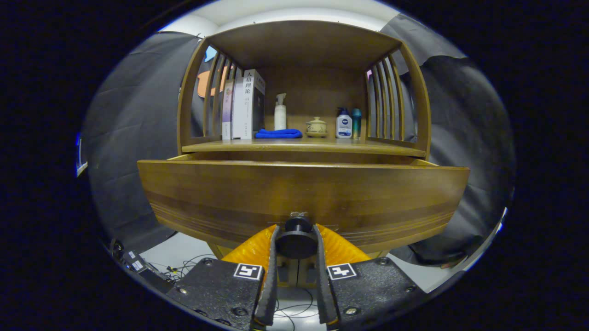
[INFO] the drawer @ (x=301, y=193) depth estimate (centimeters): 13.2
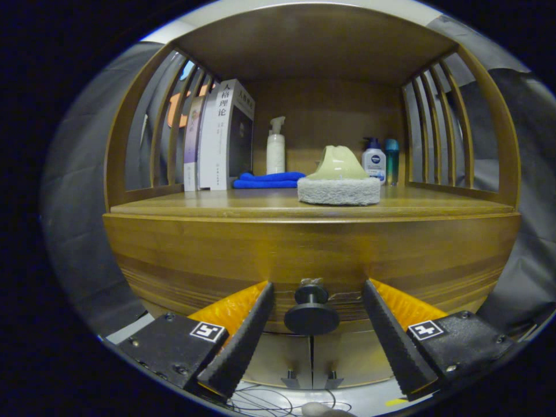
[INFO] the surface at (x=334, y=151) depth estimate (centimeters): 15.6
